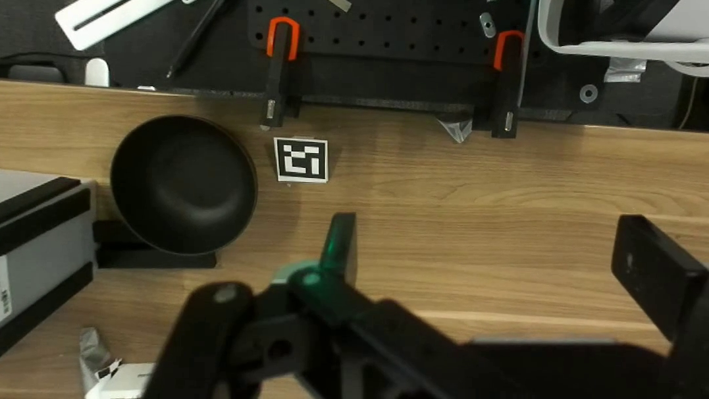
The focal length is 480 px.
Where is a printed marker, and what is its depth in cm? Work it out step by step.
Position in the image: (301, 160)
Endpoints: (276, 160), (327, 160)
Span in pixels = 327 - 276 = 51 px
Actual span: about 6.6 cm
Depth = focal length * actual span / span in pixels = 480 * 6.6 / 51 = 62.1 cm
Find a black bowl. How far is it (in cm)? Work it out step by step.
Position in the image: (183, 186)
Endpoints: (183, 116), (183, 255)
Span in pixels = 255 - 116 = 139 px
Actual span: about 17.1 cm
Depth = focal length * actual span / span in pixels = 480 * 17.1 / 139 = 59.1 cm
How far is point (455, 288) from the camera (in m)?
0.687
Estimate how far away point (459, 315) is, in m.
0.699
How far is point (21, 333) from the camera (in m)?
0.521
